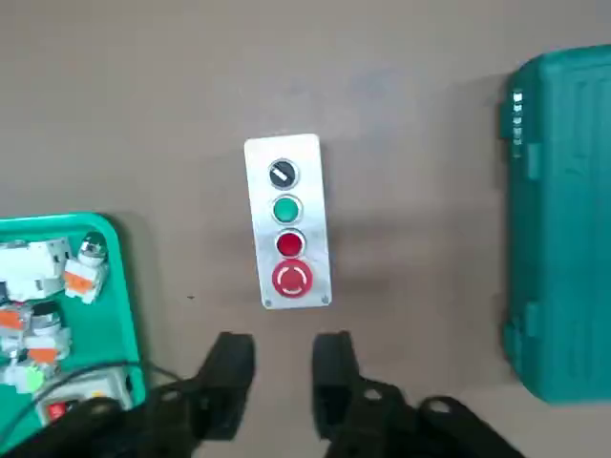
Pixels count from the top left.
**Question:** Which one's further back, pixel (31, 398) or the red emergency stop button located at (291, 279)?
**Answer:** pixel (31, 398)

**Question:** Tell me: pixel (144, 154) or the black knob located at (282, 174), which is nearer the camera?
**Answer:** black knob located at (282, 174)

**Question:** What distance is there between the black knob located at (282, 174) and the white button box located at (287, 222), in centimeters? Roughly is fine. Leave out the unit.
**Answer:** 5

**Question:** Is the white button box located at (287, 222) at less than 20 cm from the camera?
**Answer:** No

